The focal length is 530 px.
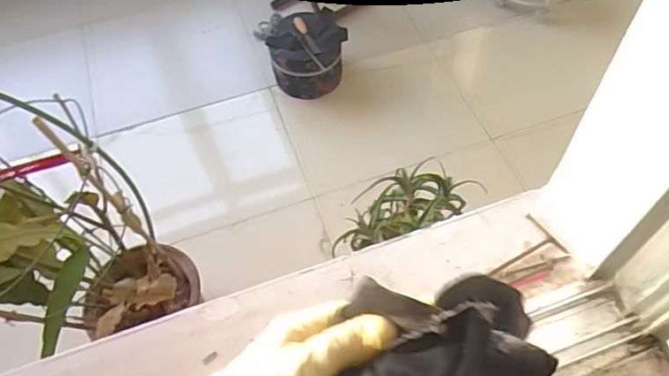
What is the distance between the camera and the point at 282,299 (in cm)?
51.5

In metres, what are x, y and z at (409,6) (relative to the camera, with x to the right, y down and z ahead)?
(0.280, -0.678, 1.967)

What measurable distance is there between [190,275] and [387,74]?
1.059 metres

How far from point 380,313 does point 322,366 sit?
46mm

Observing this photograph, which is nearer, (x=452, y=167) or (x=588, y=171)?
(x=588, y=171)

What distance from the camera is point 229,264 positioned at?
140.0cm

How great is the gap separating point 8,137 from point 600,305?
99.4cm

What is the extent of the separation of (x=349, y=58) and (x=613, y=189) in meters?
1.528

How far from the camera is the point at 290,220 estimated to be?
1.492 m

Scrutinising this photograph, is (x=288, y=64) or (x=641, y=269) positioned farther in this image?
(x=288, y=64)

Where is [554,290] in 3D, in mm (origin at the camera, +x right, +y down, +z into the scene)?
(212, 99, 504)

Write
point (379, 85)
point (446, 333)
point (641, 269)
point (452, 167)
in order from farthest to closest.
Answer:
point (379, 85) > point (452, 167) > point (641, 269) > point (446, 333)

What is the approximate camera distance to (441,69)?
1889 millimetres

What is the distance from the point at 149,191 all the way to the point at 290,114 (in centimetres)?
129.2

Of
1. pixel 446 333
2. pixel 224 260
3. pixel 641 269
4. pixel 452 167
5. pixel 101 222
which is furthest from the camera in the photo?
pixel 452 167

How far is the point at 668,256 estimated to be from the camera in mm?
412

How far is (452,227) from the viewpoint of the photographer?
0.553m

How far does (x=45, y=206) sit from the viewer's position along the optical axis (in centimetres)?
104.0

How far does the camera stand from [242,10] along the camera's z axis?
201.0 centimetres

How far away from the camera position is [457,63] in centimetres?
186.9

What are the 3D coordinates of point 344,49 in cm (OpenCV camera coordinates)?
(3.7, -50.6, 191.8)

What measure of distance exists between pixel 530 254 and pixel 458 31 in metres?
1.556

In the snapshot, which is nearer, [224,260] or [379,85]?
[224,260]
